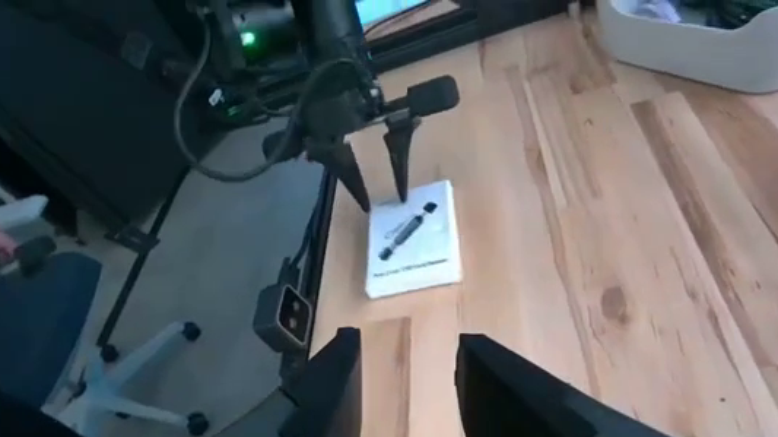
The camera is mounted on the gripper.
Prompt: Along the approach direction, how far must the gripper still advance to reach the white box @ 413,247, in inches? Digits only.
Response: 12.3

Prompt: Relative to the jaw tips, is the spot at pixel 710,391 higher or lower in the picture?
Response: lower

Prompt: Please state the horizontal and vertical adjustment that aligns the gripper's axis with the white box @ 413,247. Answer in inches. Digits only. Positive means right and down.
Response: [1.1, 3.2]

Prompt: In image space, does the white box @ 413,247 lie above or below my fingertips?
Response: above

